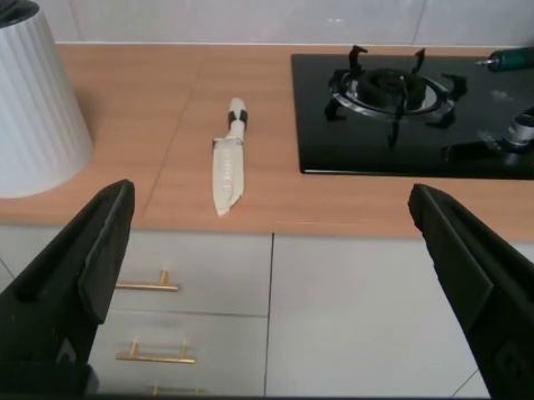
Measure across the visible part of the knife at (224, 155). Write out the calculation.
Real size ≈ 4.3 cm
Edges: (213, 155), (243, 157)
Size in the image = √((243 − 213)² + (157 − 155)²) = 30 px
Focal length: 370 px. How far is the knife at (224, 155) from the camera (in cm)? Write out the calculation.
Depth = focal length × real size / size in the image = 370 × 4.3 / 30 = 53.0 cm
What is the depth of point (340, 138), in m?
0.565
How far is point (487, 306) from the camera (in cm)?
9.0
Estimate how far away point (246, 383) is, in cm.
85.0
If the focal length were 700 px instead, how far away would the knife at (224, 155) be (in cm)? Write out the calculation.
Depth = focal length × real size / size in the image = 700 × 4.3 / 30 = 100.3 cm
